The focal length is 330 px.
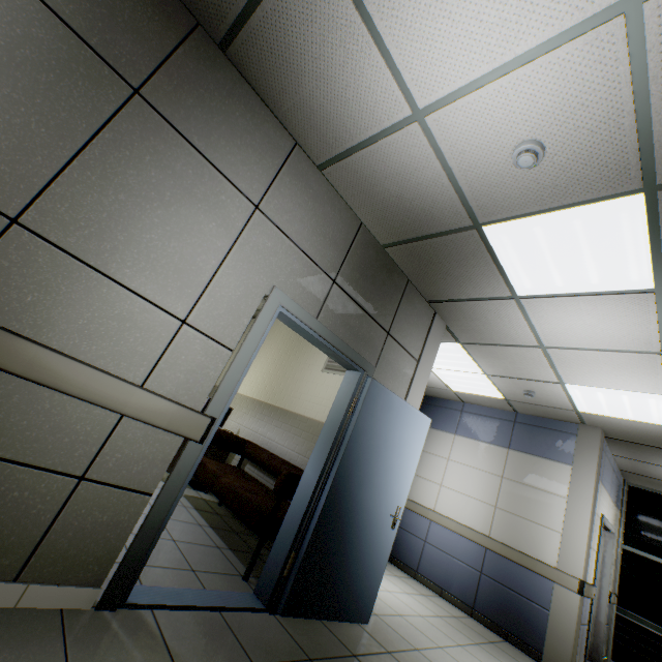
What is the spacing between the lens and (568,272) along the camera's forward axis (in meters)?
2.71

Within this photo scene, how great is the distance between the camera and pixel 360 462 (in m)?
3.09

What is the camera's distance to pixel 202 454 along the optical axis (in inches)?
87.0

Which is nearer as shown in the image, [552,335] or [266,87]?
[266,87]

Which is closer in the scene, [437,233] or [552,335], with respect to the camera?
[437,233]

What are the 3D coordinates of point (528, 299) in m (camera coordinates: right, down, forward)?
(1.90, -0.30, 3.20)

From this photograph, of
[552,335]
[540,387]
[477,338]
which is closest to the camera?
[552,335]

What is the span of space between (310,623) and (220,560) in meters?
0.98

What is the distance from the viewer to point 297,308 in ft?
8.80

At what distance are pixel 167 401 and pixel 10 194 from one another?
4.21 feet

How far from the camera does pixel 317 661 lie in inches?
88.7

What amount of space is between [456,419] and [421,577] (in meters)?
2.84

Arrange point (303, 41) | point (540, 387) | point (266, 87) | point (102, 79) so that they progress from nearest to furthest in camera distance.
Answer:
point (102, 79), point (303, 41), point (266, 87), point (540, 387)

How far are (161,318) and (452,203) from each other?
7.36 ft

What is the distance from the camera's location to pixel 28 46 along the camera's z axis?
1611 mm

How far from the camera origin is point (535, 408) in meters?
5.54

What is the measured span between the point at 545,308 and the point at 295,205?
2560mm

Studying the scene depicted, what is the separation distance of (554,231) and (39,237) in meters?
3.19

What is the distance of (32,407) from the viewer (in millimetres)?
1649

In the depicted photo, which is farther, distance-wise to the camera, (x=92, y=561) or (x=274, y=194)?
(x=274, y=194)

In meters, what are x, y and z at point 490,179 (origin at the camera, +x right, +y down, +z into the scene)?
(1.09, -1.04, 2.26)

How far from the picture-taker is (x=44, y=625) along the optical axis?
5.20 ft

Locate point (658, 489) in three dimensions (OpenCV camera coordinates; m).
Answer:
(6.64, 3.22, 6.71)
